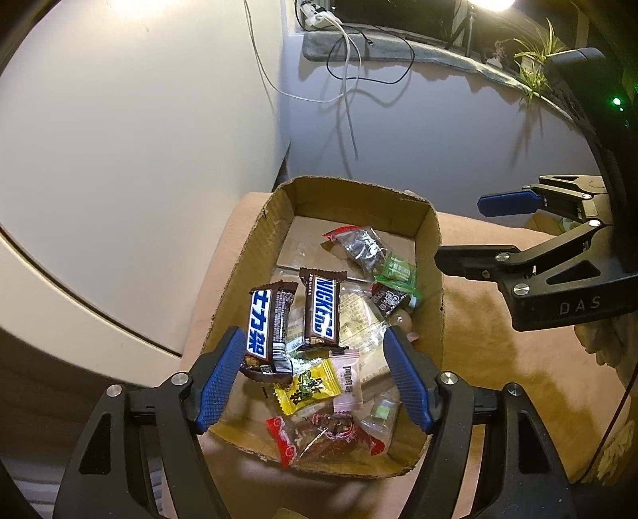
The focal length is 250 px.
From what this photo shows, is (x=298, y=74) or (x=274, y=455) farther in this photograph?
(x=298, y=74)

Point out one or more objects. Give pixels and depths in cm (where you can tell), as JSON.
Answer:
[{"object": "shallow cardboard box", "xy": [429, 224], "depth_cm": 24.2}, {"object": "potted plant", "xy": [534, 68]}, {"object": "green packet", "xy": [399, 272], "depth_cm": 24.0}, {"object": "pink sachet", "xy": [347, 379], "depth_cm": 16.3}, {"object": "yellow candy packet", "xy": [309, 389], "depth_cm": 15.9}, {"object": "blue-and-white label", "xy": [265, 327], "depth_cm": 17.0}]

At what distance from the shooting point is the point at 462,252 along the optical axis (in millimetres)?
118

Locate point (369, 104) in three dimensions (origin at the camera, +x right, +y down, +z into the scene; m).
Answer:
(0.138, -0.417, 0.527)

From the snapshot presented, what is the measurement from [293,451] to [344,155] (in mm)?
718

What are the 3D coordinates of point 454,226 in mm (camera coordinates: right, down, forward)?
(195, -55, 303)

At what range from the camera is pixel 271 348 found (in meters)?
0.16

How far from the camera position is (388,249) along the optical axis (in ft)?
0.79

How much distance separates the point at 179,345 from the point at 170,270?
8.3cm

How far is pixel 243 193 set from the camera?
376 mm

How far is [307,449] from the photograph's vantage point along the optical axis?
0.12 m

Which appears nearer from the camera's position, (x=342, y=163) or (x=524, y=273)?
(x=524, y=273)

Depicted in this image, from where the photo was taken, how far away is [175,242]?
213 mm

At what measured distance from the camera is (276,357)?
160 mm

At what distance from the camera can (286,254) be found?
272mm

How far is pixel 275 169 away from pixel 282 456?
1.797 feet

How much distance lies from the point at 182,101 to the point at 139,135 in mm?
69

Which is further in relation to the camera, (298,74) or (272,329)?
(298,74)
